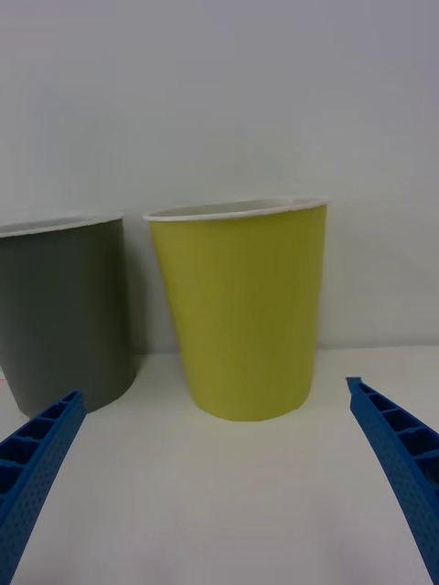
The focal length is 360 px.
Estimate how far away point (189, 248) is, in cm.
33.4
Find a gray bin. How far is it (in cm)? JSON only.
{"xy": [61, 312], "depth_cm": 39.0}
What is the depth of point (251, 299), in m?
0.34
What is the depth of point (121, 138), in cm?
47.6
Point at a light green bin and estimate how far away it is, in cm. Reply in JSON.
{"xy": [239, 312], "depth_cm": 35.0}
